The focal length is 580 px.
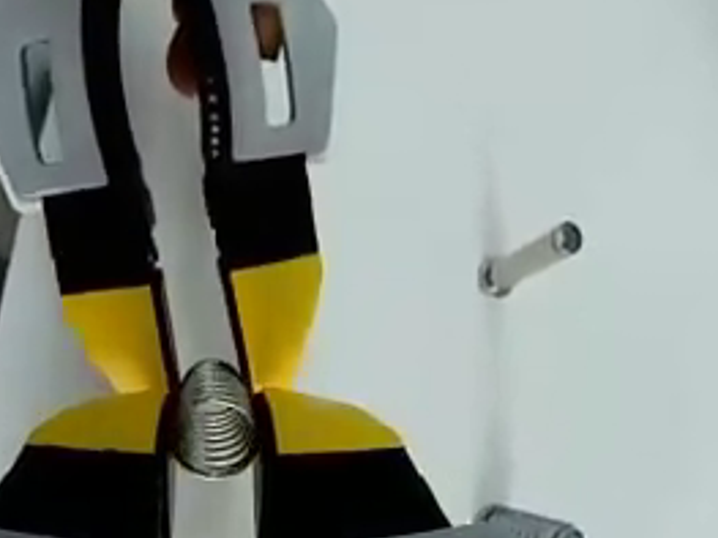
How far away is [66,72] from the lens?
0.10 meters

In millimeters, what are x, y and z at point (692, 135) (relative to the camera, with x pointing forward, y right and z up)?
(301, 205, 64)

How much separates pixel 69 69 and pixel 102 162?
0.02 metres

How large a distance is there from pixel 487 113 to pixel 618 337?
0.404 ft

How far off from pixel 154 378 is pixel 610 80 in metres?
0.28

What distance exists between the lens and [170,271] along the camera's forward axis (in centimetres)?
21.2

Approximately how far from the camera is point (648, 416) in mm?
246

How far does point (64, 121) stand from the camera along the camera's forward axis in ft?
0.34

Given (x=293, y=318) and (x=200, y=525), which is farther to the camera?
(x=200, y=525)

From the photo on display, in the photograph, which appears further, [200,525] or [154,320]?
[200,525]

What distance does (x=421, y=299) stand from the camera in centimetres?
23.4

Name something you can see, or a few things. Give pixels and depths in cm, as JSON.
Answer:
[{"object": "spring", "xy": [217, 421], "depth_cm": 11.5}]

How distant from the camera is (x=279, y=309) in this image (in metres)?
0.13

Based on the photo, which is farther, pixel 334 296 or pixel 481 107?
pixel 481 107

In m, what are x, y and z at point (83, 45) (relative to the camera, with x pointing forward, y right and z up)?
(0.100, -0.054, 0.044)

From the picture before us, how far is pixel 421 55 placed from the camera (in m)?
0.27

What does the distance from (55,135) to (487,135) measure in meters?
0.20

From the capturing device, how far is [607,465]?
235mm
